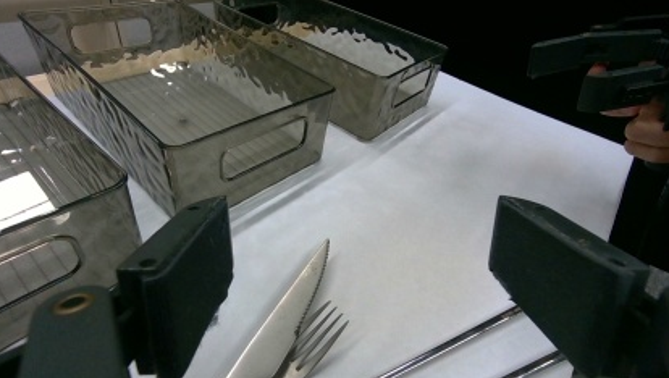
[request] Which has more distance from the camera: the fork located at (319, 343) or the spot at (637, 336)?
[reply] the fork located at (319, 343)
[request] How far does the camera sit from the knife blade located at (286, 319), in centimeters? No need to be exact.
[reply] about 21 cm
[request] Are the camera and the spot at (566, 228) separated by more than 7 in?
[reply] no
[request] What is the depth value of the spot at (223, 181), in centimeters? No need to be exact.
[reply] about 26 cm
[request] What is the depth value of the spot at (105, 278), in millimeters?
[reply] about 207 mm
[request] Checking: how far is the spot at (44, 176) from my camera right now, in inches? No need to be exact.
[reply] about 11 in
